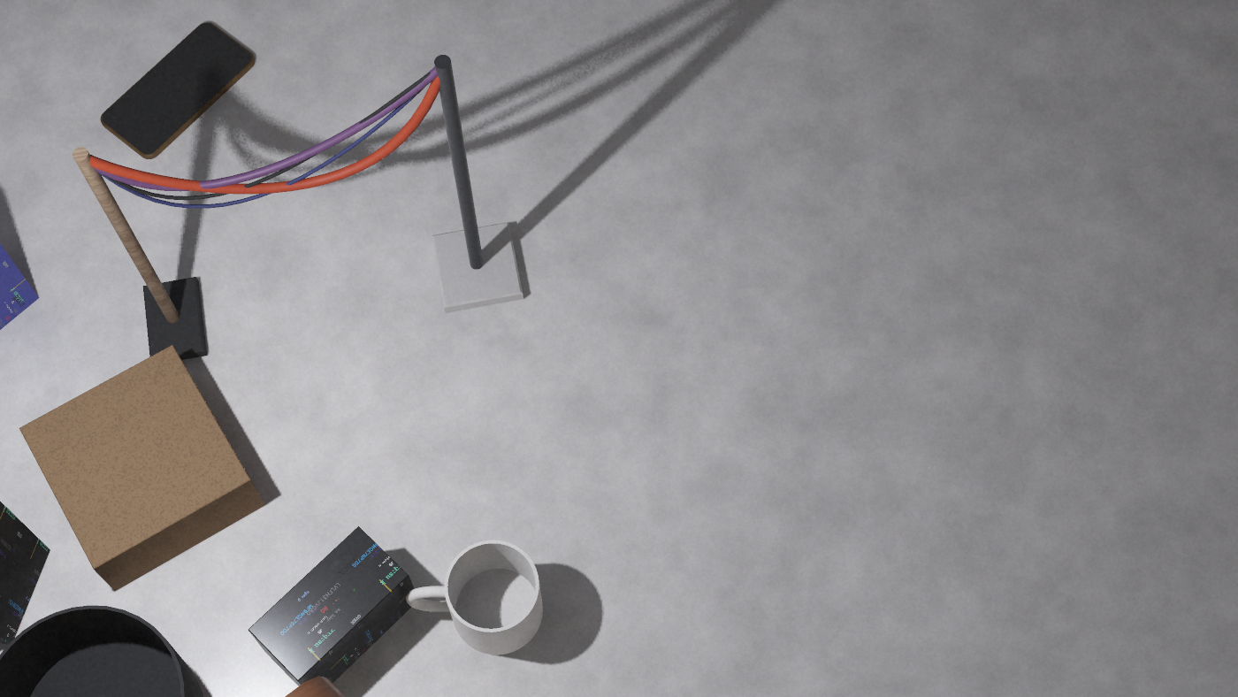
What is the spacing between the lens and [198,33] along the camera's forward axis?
1.790 meters

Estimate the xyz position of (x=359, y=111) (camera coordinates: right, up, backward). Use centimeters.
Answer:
(-26.6, 24.3, -176.2)

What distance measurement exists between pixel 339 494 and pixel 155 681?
0.758 feet

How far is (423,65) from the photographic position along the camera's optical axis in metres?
1.784

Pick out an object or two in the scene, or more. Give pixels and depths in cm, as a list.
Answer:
- phone (177, 90): 176.2 cm
- mug (488, 597): 155.2 cm

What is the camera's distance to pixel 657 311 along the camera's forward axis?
65.77 inches

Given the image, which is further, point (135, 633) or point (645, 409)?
point (645, 409)

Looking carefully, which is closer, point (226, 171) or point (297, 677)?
point (297, 677)

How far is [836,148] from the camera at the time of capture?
1744 mm

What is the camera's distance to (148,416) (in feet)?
5.084

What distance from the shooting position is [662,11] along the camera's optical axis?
5.940 ft

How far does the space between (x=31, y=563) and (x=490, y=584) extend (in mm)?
410

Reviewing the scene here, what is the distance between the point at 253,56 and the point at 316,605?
0.619 m

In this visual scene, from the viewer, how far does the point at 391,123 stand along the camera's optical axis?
1756mm

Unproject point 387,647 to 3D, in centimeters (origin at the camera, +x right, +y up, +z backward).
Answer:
(-20.7, -26.7, -153.8)

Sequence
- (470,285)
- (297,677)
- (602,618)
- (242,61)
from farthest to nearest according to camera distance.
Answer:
(242,61) > (470,285) > (602,618) > (297,677)

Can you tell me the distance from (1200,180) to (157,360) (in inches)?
40.73

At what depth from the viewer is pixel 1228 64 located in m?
1.785
